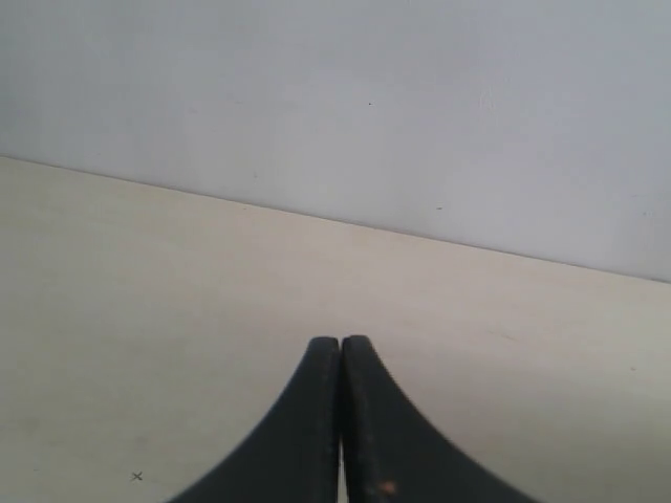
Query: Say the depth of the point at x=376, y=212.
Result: About 67.2 cm from the camera.
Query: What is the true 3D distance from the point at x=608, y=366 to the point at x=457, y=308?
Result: The distance is about 14.7 cm.
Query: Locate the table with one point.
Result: x=157, y=314
